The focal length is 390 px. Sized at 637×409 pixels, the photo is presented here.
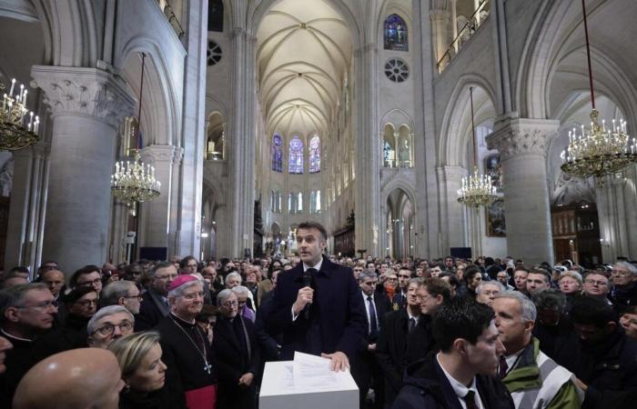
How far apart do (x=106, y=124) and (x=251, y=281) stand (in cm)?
401

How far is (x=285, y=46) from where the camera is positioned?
114 ft

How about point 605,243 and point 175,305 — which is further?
point 605,243

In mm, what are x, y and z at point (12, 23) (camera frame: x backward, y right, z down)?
(-10961, -8583, -5089)

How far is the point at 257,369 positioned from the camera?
11.4 feet

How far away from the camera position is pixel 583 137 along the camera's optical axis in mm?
8477

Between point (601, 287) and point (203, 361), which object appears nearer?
point (203, 361)

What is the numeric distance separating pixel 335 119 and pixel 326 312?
1531 inches

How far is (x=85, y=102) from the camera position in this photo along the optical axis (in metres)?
6.87

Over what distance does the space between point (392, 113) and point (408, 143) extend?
2326 millimetres

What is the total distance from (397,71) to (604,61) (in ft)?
46.3

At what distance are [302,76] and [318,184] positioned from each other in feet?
48.6

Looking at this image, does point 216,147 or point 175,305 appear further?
point 216,147

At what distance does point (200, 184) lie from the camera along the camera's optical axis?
14.0 meters

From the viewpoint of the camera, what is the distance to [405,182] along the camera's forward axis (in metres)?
25.5

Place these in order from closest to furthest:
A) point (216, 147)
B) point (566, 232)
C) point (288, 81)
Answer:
point (566, 232) → point (216, 147) → point (288, 81)

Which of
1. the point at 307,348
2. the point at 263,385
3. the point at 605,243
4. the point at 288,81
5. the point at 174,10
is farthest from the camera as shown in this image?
the point at 288,81

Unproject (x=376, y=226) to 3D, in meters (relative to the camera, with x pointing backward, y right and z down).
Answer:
(-23.95, 3.54, 1.37)

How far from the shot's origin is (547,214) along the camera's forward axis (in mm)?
9500

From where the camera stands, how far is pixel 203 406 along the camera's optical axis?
2.57 m

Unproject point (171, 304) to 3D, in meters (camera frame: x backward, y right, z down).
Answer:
(-2.75, -1.03, 0.71)

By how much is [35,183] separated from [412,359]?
43.7 ft

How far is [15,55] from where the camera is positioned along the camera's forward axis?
38.6 ft
